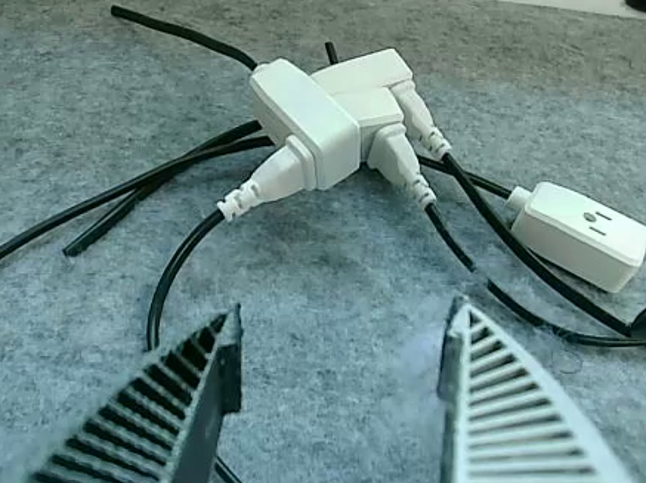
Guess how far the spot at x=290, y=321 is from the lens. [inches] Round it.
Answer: approximately 9 in
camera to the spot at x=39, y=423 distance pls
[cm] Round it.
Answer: approximately 19 cm
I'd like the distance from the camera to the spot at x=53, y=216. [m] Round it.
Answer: approximately 0.24 m
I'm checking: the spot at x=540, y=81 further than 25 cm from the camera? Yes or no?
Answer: yes
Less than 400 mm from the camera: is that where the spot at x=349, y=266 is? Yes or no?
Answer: yes
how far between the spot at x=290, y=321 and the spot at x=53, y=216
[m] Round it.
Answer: approximately 0.09 m
